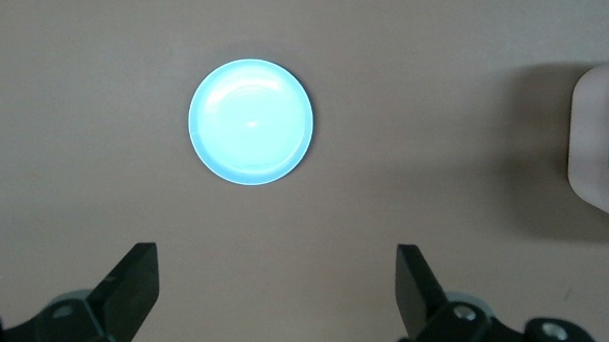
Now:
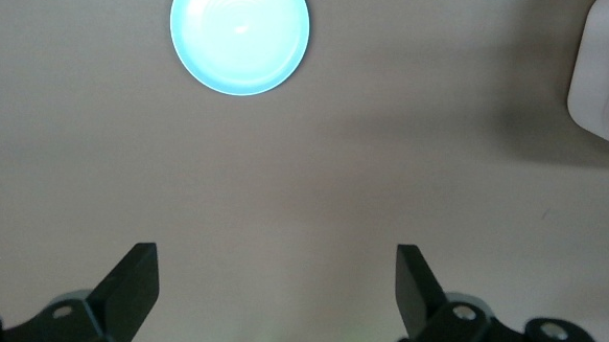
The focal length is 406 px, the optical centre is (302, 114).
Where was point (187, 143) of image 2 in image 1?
[203, 232]
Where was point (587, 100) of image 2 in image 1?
[585, 176]
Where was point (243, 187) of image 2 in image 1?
[258, 275]
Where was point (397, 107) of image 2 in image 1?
[401, 189]
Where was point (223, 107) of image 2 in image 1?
[236, 196]
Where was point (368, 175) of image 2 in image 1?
[379, 258]
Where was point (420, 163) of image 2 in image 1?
[430, 245]
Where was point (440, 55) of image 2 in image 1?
[437, 139]
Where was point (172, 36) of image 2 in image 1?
[190, 132]
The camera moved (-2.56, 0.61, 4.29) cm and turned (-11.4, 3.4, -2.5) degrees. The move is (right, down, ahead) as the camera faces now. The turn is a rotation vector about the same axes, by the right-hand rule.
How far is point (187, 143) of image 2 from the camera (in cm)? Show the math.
Match in image 1: (203, 232)
Lens distortion: small
Corrected for the turn = (203, 232) rotated by (11.4, -3.4, 2.5) degrees = (178, 145)
Parallax in x = 178 - 187 = -9 px, too small to triangulate
Depth ≈ 59.5 cm
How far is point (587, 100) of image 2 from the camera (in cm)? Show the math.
Match in image 1: (585, 176)
Lens distortion: small
Corrected for the turn = (585, 176) rotated by (11.4, -3.4, 2.5) degrees = (546, 105)
Parallax in x = 546 - 587 = -41 px
Pixels from centre = 546 - 302 = 244 px
Depth = (focal length · move right - pixels from centre · move ahead) / parallax = (406 · (-2.56) - 244 · 4.29) / (-41) = (-1039.36 - 1046.76) / (-41) = -2086.12 / (-41) = 50.9 cm
